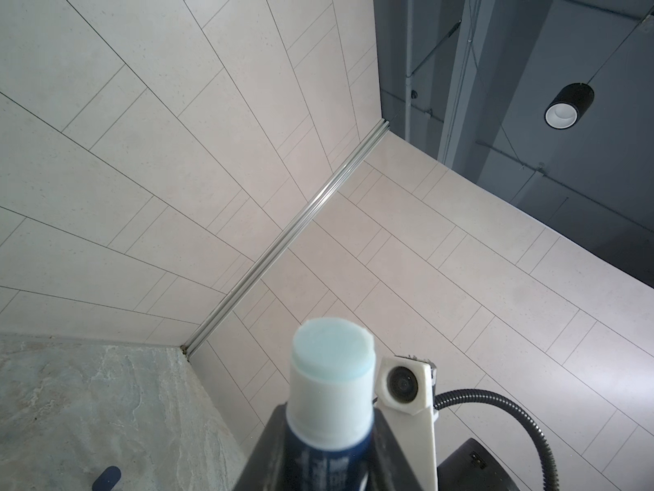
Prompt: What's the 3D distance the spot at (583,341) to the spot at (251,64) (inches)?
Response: 36.0 inches

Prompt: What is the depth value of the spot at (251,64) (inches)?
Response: 21.6 inches

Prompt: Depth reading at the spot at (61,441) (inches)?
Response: 15.3 inches

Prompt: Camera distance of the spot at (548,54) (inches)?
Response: 79.8 inches

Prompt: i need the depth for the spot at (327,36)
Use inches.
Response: 24.9 inches

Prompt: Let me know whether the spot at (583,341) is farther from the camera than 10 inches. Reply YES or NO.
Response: YES

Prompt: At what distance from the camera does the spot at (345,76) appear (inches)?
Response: 28.7 inches

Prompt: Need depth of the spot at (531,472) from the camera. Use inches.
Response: 22.6 inches

